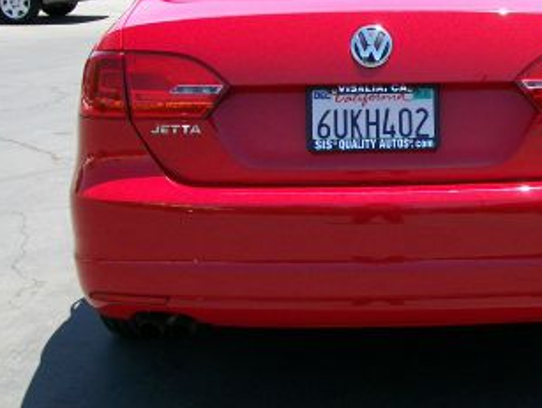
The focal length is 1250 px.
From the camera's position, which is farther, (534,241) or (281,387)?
(281,387)

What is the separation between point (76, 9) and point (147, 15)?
2115 centimetres

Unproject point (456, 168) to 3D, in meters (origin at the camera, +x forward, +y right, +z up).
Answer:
(3.61, 0.54, 0.10)

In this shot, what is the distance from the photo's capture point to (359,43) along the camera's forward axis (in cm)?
362

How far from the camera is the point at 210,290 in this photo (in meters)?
3.71

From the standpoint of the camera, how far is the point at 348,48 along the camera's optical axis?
143 inches

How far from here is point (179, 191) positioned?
3.72 m

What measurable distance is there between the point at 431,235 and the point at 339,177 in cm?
32

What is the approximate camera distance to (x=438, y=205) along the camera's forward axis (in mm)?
3550

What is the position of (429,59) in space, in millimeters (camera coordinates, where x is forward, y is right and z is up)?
(3594, 459, 419)

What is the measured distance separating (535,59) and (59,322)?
2407 mm

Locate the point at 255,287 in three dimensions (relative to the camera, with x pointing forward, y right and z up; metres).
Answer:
(3.67, -0.05, -0.24)

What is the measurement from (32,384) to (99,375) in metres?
0.23

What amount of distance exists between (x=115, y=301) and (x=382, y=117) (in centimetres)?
100

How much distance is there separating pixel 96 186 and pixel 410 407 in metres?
1.25

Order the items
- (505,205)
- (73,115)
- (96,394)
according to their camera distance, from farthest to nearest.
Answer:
(73,115) → (96,394) → (505,205)

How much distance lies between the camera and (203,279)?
146 inches

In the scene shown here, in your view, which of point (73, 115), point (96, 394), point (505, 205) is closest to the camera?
point (505, 205)

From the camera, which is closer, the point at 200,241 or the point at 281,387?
the point at 200,241

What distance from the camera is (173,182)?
375cm

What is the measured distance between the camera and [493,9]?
3694mm

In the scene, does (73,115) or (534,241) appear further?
(73,115)

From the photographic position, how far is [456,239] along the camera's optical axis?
3.56 m
